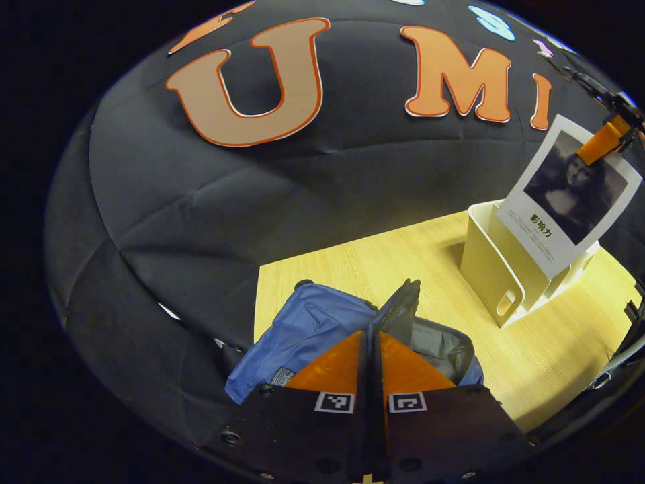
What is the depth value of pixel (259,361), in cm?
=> 31.0 cm
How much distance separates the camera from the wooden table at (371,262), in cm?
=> 61.0 cm
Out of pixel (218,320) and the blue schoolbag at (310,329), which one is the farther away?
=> pixel (218,320)
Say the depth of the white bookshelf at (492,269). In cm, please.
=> 34.1 cm
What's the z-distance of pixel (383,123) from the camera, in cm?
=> 39.8 cm
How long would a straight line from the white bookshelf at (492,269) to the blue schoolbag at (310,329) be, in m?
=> 0.391 m
